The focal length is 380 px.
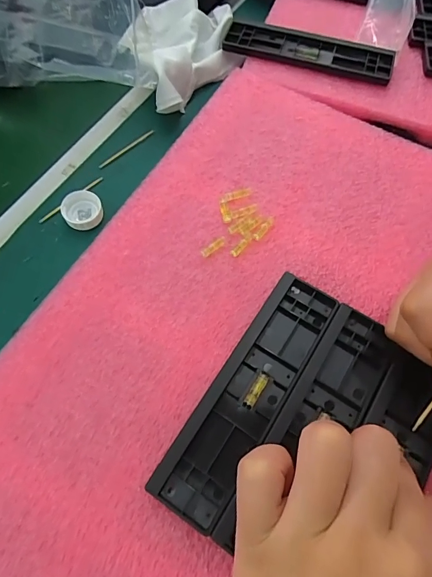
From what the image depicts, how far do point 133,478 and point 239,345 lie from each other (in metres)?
0.10

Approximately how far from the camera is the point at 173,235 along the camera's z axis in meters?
0.28

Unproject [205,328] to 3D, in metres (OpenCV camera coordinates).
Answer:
(-0.007, 0.027, 0.253)

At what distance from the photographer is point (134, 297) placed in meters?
0.26

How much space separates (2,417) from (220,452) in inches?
5.18

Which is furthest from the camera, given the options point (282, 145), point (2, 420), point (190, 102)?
point (190, 102)

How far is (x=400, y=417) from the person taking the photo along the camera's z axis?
231 mm

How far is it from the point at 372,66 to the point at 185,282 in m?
0.28

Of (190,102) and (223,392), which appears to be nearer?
(223,392)

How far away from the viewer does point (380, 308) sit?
26.2 centimetres

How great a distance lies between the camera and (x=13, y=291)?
0.28 metres

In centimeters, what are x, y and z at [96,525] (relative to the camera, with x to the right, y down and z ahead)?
(-6.5, 12.9, 20.5)

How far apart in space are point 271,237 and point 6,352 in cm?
19.8

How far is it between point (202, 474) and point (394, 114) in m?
0.34

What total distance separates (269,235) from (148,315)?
0.11 meters

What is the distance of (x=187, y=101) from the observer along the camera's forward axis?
363 millimetres

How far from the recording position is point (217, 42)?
381 millimetres

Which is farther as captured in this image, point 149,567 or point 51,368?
point 51,368

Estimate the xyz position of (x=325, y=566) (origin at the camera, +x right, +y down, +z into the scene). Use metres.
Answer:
(0.038, 0.098, 0.132)

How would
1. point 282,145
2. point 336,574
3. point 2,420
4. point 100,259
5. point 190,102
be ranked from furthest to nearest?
point 190,102 > point 282,145 > point 100,259 > point 2,420 > point 336,574

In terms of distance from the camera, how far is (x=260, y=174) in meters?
0.31

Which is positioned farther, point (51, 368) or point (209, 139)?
point (209, 139)

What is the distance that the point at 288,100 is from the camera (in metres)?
0.34
